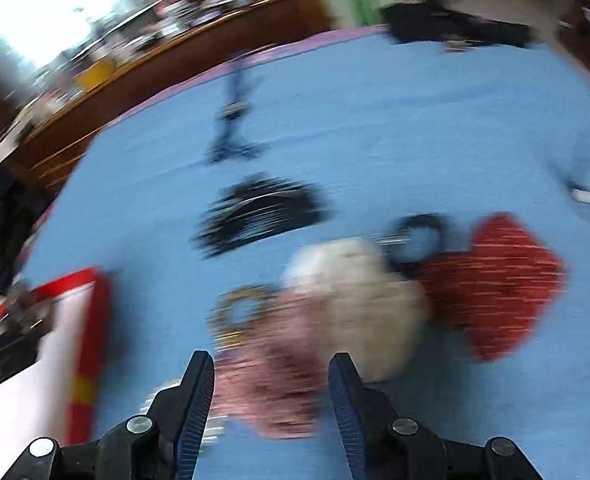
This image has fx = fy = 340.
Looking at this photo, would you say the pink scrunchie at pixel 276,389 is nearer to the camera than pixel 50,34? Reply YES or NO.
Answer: YES.
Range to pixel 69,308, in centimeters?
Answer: 31.2 centimeters, roughly.
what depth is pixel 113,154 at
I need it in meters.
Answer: Approximately 0.537 meters.
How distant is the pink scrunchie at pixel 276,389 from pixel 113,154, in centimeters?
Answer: approx 54.0 centimeters
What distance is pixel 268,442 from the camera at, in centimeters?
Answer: About 18.2 centimeters from the camera.
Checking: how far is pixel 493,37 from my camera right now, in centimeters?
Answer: I'd say 38.0 centimeters.
